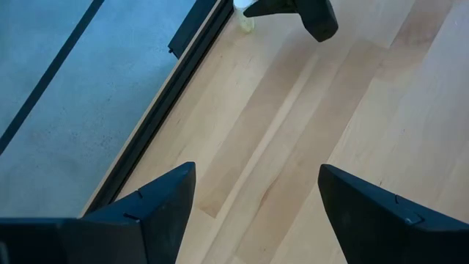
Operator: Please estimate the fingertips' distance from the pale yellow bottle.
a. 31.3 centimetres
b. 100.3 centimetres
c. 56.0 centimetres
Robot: a
